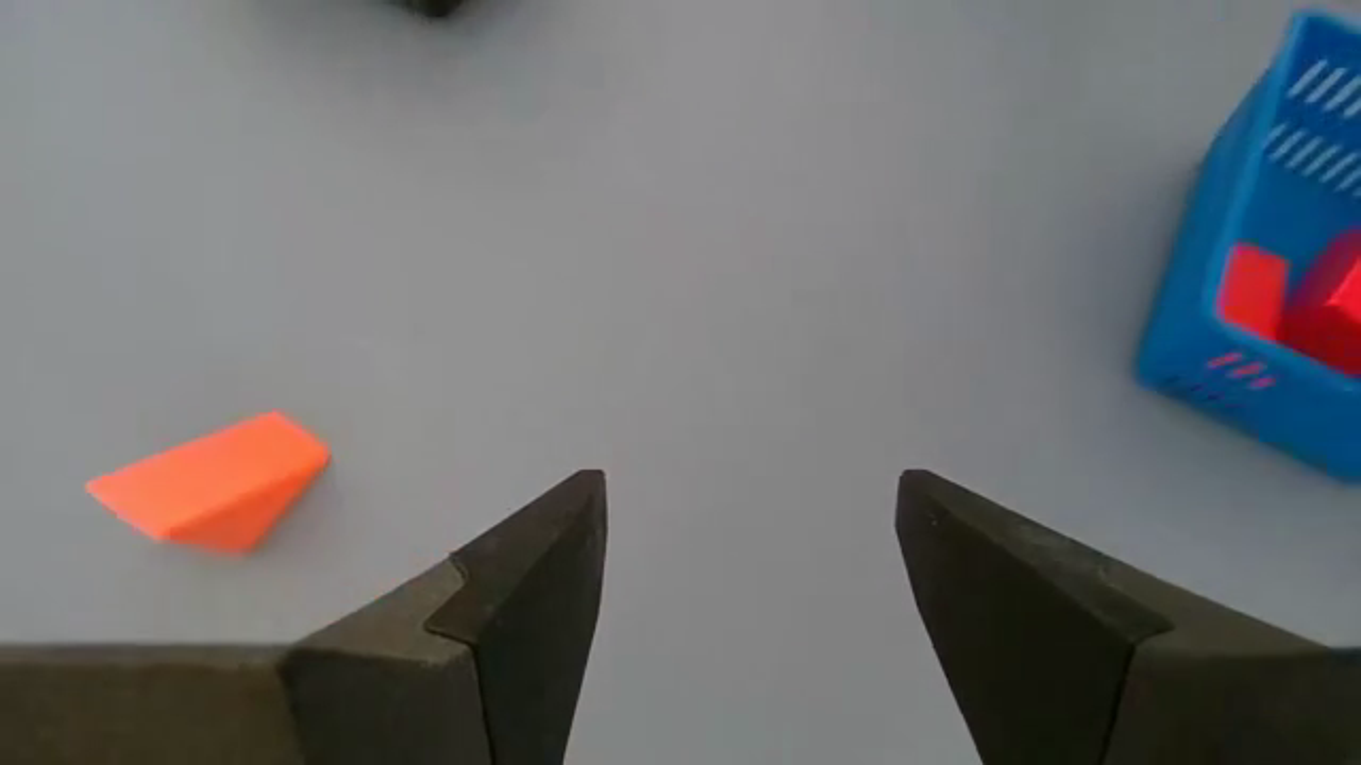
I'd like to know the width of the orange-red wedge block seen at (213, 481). 3.8cm.
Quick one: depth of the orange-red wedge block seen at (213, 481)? 20.4cm.
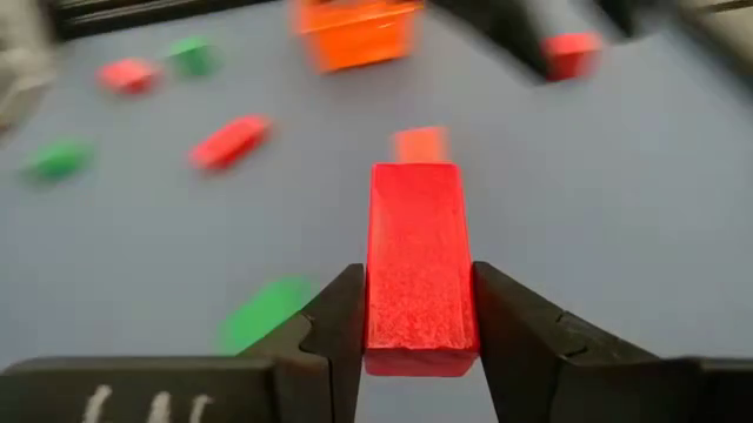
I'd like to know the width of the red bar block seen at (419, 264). 2.6cm.
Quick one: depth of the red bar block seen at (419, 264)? 9.7cm.
